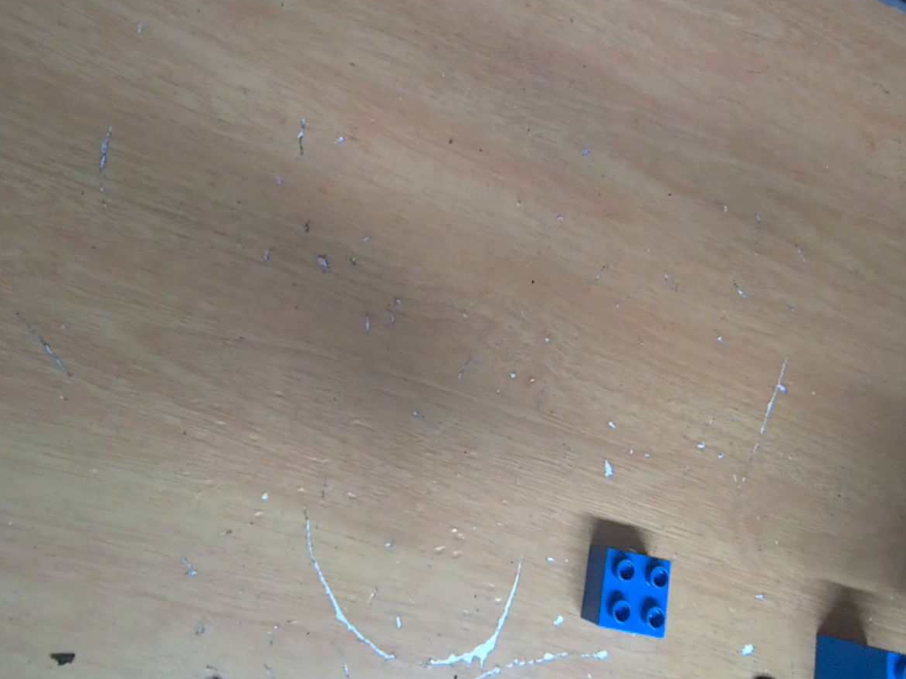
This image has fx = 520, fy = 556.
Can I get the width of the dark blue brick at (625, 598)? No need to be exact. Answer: Approx. 4 cm.
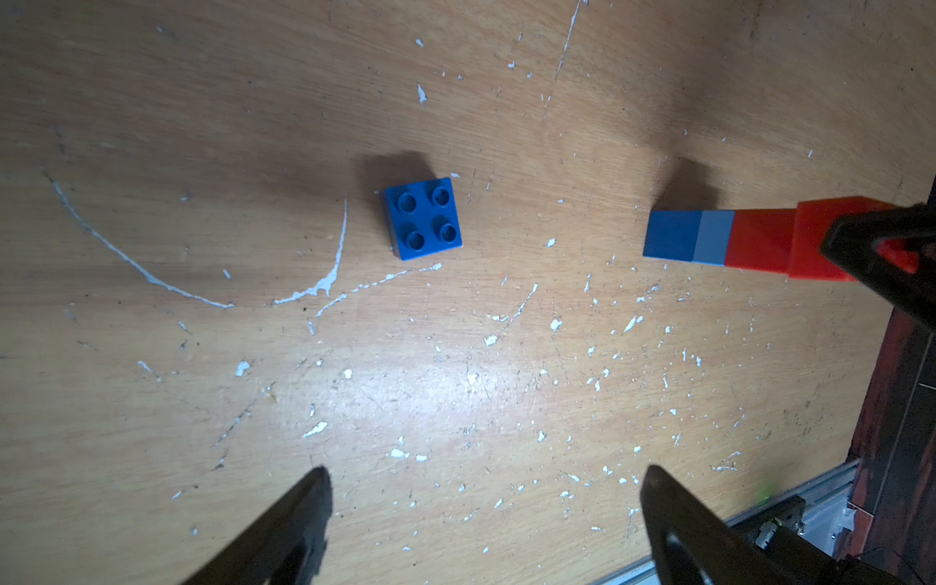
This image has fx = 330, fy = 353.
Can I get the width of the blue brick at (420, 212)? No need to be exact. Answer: Approx. 3 cm.
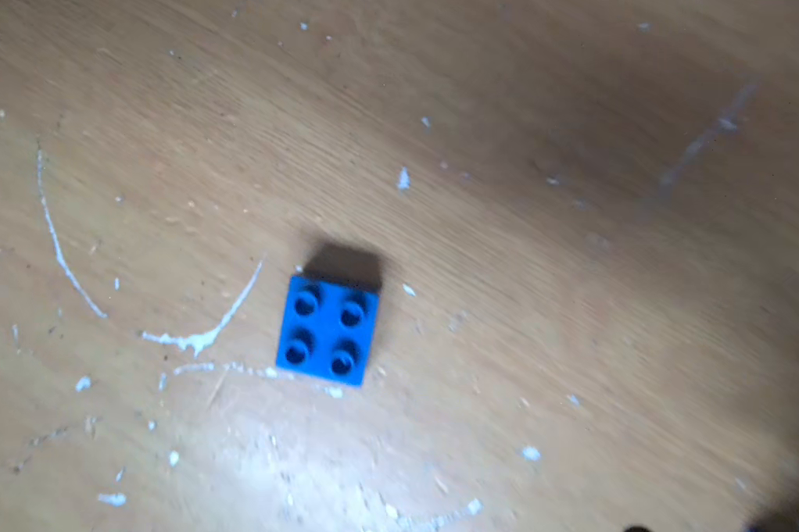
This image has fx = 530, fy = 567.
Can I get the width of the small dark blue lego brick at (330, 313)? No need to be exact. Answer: Approx. 3 cm.
